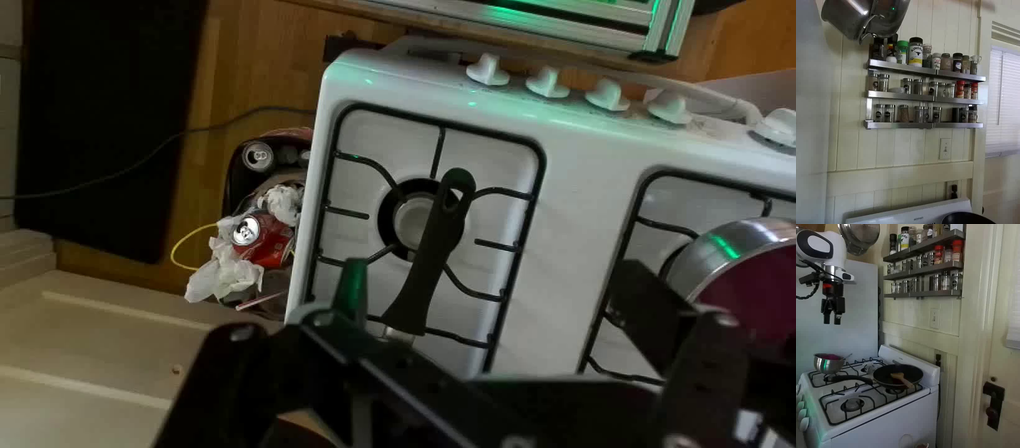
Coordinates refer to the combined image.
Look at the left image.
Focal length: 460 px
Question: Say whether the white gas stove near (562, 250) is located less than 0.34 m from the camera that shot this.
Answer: no

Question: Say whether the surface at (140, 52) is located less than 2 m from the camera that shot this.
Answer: yes

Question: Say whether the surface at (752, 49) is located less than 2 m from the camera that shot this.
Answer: yes

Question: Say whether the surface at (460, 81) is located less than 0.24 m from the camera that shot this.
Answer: no

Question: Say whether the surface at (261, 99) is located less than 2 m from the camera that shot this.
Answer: yes

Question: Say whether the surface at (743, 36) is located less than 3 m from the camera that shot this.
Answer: yes

